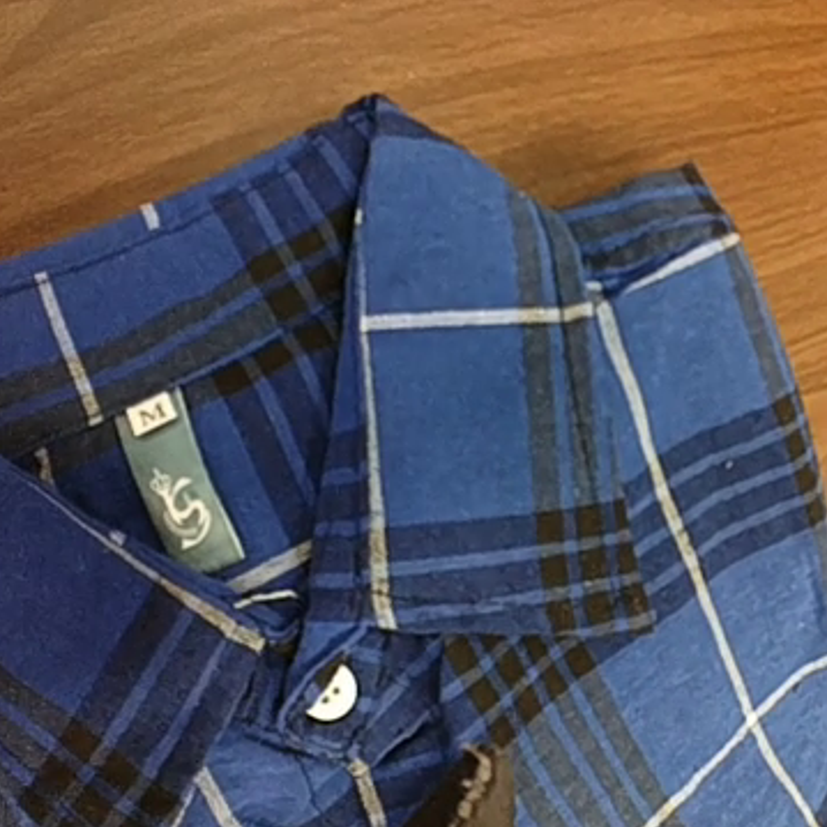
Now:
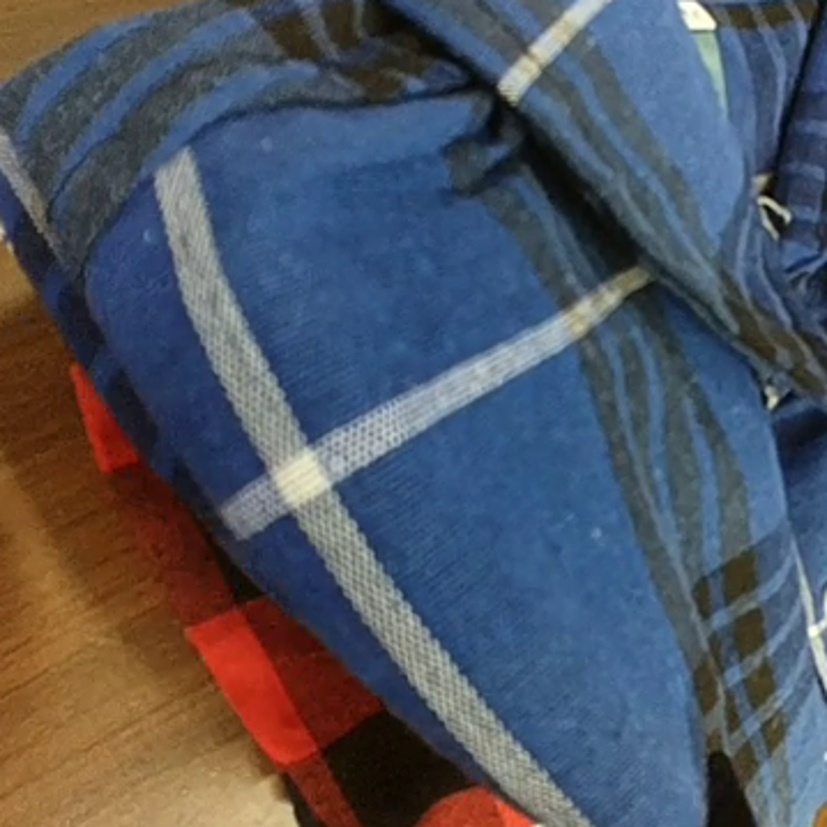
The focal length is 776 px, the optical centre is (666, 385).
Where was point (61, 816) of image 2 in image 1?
hidden
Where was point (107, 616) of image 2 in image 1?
hidden
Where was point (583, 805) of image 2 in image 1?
moved
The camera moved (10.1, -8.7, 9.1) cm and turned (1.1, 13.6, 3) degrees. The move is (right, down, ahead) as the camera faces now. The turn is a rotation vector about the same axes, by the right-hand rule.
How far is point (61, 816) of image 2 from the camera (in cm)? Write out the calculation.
Same point in image 1: hidden, so can't triangulate
Depth by eye ≈ 13.2 cm
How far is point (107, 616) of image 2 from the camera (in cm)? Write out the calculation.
Same point in image 1: hidden, so can't triangulate
Depth by eye ≈ 15.2 cm
